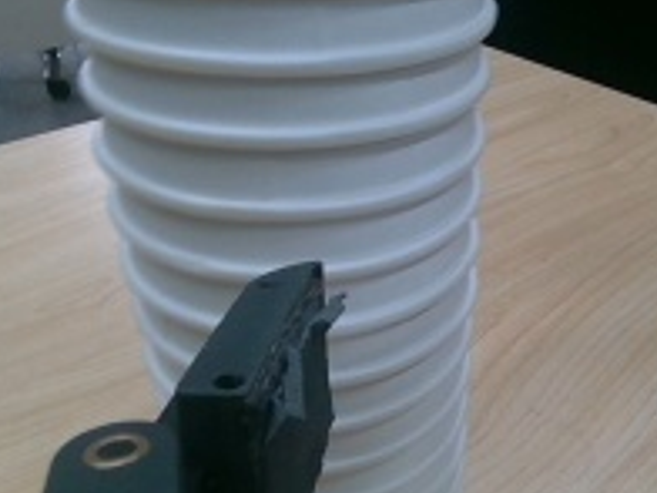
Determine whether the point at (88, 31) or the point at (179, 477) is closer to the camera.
point at (179, 477)
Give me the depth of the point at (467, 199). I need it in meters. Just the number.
0.165
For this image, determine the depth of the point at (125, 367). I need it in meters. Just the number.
0.315
